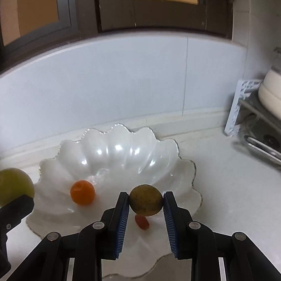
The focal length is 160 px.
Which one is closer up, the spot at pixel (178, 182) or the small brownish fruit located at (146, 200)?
The small brownish fruit located at (146, 200), it seems.
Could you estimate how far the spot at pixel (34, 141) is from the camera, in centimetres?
Depth: 33.1 cm.
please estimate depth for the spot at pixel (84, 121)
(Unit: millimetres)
That's 338 mm.
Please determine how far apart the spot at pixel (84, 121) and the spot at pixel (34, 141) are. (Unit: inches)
Estimated: 6.0 in.
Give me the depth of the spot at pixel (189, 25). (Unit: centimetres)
29.7 cm, roughly.
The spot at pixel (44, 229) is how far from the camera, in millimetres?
About 177 mm.
